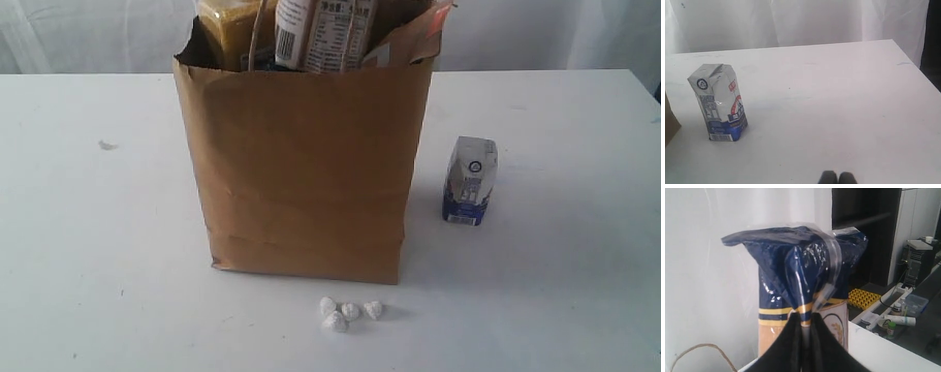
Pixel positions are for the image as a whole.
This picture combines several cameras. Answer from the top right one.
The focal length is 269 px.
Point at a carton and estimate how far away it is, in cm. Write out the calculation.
Pixel: (717, 104)
Opposite edges: (706, 64), (734, 140)
Size in the image = √((734 - 706)² + (140 - 64)²) = 81 px
Actual size ≈ 11.3 cm
Depth = focal length · actual size / size in the image = 269 · 11.3 / 81 = 37.5 cm
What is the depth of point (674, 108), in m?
0.482
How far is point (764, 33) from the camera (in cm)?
77.1
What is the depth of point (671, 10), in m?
0.693
